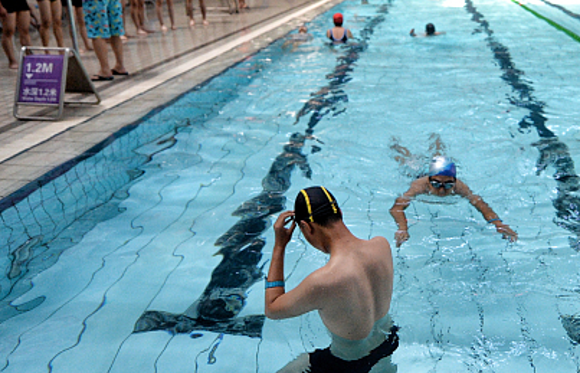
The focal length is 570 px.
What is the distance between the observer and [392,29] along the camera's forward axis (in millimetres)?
9553

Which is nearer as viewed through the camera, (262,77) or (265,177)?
(265,177)

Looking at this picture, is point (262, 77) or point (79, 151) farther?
point (262, 77)

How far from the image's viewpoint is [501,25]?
9.71 meters

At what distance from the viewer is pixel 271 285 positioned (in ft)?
5.92

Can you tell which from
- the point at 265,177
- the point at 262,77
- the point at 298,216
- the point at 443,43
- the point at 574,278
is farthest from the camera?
the point at 443,43

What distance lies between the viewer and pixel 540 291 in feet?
8.57

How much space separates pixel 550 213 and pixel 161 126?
10.6 ft

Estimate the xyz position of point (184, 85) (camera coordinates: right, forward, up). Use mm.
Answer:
(-1002, 5929, 1039)

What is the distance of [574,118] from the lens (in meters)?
4.71

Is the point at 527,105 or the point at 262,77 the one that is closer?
the point at 527,105

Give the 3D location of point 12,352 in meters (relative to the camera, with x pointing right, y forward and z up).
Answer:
(-1.06, 2.62, -0.64)

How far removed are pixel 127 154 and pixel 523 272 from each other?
2954mm

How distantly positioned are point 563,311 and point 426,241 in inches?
33.9

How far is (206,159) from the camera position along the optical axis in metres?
4.46

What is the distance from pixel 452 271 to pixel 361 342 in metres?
1.06

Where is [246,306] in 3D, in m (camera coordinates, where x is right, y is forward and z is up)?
(-0.17, 2.77, -0.53)

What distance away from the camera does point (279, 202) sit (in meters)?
3.76

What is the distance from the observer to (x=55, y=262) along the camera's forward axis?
10.6 feet

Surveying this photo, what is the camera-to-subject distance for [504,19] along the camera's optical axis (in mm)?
10369

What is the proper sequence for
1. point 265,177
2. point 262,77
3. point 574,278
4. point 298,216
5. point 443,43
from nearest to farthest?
1. point 298,216
2. point 574,278
3. point 265,177
4. point 262,77
5. point 443,43

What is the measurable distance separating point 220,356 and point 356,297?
0.91 m

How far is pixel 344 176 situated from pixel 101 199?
1548 millimetres
